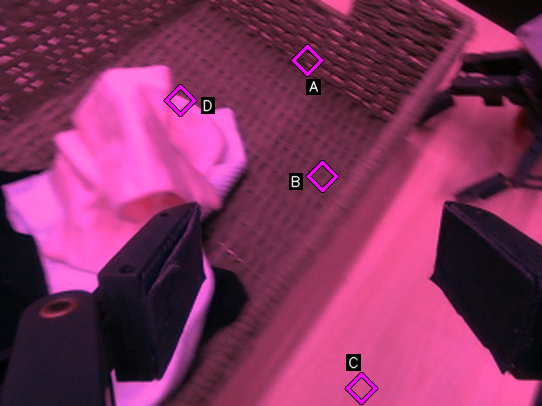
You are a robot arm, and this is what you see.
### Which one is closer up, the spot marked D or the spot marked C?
the spot marked C

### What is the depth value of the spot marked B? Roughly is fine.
12 inches

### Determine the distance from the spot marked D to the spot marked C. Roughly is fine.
10 inches

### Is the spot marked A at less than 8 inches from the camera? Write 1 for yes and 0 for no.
0

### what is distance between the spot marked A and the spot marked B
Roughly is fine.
5 inches

